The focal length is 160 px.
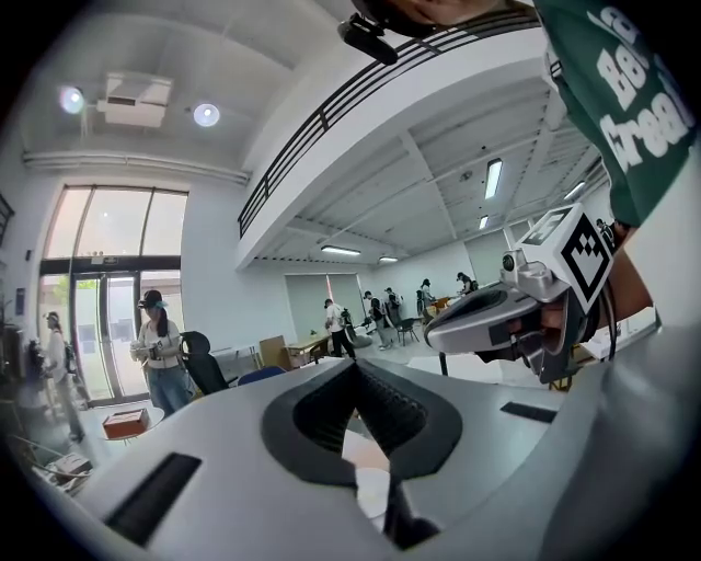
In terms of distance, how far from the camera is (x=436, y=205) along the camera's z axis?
2.832 m

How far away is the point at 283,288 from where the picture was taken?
3.872 m

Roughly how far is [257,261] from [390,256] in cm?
356.0

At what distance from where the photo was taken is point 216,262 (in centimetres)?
282.8

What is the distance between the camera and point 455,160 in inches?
68.00

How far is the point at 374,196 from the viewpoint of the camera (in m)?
2.293

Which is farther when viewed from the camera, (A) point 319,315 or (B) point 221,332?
(A) point 319,315

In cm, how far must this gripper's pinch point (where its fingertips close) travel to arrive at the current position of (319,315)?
459.1

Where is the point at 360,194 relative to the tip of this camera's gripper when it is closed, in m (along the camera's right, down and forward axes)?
(0.117, -1.249, 2.076)

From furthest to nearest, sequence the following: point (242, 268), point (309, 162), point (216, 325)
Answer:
point (242, 268), point (216, 325), point (309, 162)

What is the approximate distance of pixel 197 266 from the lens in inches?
99.64

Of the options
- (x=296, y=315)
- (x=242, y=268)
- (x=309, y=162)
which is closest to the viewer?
(x=309, y=162)

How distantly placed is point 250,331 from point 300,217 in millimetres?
2500

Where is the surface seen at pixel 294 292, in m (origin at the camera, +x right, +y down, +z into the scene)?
(-1.486, 0.339, 4.097)

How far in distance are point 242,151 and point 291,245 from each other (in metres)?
2.982

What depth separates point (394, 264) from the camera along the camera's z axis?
5190 millimetres

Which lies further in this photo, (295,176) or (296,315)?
(296,315)

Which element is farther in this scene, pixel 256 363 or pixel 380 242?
pixel 380 242

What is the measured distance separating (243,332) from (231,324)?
28.8 cm

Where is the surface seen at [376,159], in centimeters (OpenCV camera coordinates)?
(26.6, -131.7, 157.9)

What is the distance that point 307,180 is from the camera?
148.9 centimetres

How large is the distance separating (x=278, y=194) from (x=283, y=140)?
1.468m

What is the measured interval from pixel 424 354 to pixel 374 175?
3.115 meters

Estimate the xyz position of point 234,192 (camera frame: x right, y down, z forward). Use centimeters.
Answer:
(-292.9, -217.1, 335.1)

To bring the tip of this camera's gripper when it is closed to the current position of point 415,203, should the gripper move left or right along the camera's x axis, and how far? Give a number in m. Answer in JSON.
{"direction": "right", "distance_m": 1.116}

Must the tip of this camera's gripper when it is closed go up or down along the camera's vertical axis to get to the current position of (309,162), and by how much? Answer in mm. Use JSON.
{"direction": "up", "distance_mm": 1257}

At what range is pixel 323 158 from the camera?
4.391 ft
